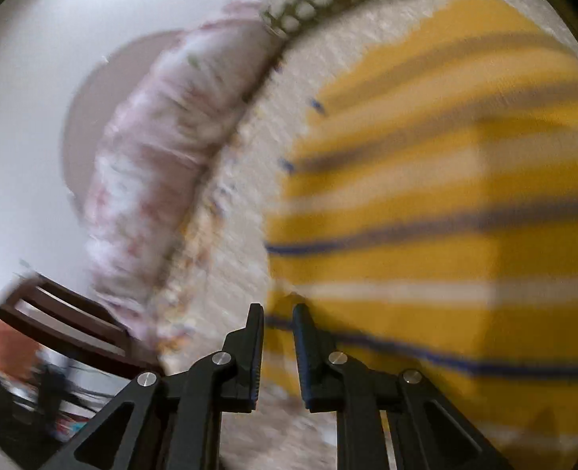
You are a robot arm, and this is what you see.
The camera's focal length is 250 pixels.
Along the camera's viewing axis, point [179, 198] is 47.6 cm out.
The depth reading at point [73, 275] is 80.3 cm.
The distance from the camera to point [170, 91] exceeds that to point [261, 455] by 23.6 cm.
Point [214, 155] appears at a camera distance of 50.4 cm.
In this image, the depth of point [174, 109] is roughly 38.6 cm.
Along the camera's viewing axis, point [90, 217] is 43.6 cm out.
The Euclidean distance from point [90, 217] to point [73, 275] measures 68.7 cm.
